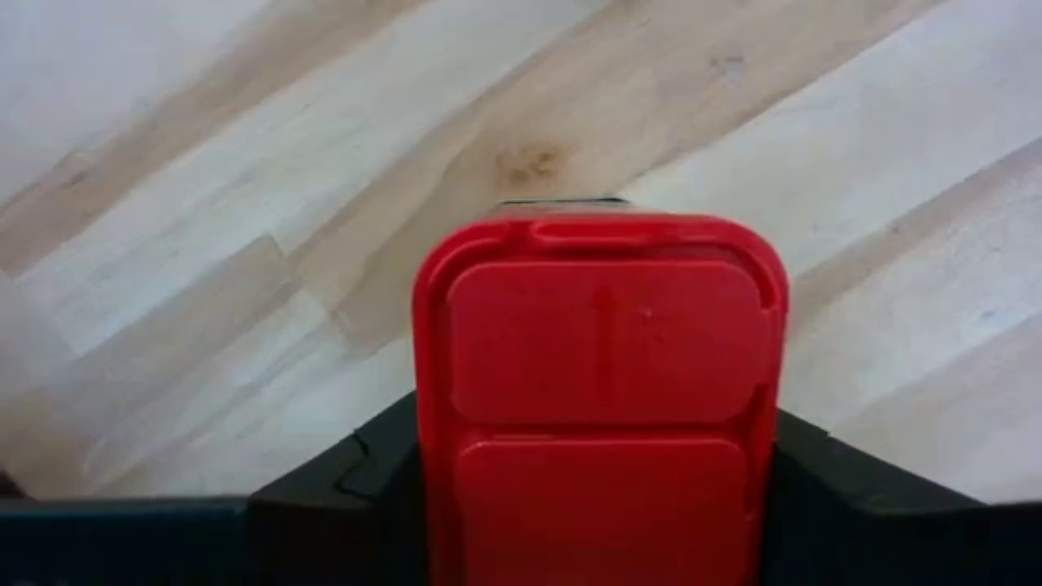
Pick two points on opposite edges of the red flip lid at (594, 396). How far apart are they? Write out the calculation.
True size ≈ 4.7 cm
Endpoints: (417, 396), (777, 396)
Apparent size = 777 − 417 = 360 px
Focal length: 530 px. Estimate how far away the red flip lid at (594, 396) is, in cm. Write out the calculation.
Distance from the camera = focal length × true size ÷ apparent size = 530 × 4.7 ÷ 360 = 6.9 cm
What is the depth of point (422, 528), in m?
0.073
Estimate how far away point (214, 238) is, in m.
0.148
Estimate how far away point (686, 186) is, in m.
0.147
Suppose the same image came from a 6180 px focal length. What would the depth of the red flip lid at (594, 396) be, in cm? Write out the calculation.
Distance from the camera = focal length × true size ÷ apparent size = 6180 × 4.7 ÷ 360 = 80.7 cm
